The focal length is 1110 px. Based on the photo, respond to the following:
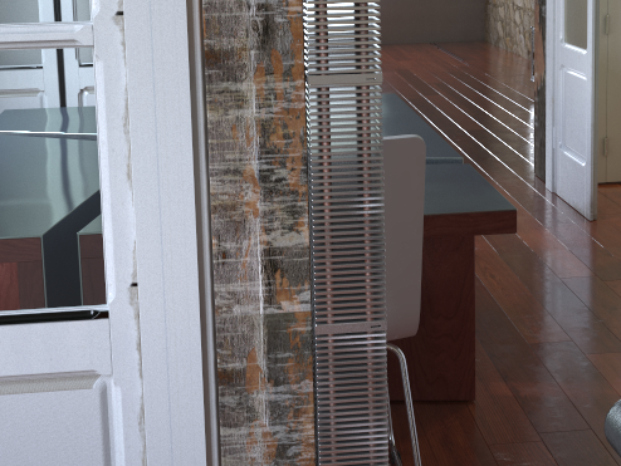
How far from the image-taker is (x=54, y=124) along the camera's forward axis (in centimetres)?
172

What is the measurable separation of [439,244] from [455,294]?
0.15 meters

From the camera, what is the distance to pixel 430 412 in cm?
309

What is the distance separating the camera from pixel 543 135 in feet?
17.9

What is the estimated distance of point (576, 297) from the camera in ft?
12.8

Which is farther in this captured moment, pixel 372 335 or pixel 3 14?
pixel 372 335

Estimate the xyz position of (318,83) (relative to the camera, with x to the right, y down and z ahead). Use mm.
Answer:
(12, -226, 1672)

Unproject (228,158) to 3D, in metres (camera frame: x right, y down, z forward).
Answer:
(-0.13, -0.11, 1.72)

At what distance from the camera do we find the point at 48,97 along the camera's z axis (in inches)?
67.1

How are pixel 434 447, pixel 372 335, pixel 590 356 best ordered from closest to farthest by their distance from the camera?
pixel 372 335 → pixel 434 447 → pixel 590 356

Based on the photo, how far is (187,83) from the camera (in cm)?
169

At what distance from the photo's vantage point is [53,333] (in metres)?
1.79

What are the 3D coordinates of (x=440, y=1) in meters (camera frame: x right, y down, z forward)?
(1.35, -2.39, 11.33)

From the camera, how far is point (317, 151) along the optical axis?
1712 mm

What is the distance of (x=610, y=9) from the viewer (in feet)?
17.0

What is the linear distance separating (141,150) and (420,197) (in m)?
0.66

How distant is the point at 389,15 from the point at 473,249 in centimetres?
862

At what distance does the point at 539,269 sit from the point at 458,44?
23.9 feet

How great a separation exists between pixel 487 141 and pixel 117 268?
4.95 m

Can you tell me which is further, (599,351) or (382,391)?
(599,351)

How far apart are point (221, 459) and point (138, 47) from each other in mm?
675

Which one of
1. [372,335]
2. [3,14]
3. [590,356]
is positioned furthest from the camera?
[590,356]

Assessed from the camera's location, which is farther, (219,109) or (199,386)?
(199,386)
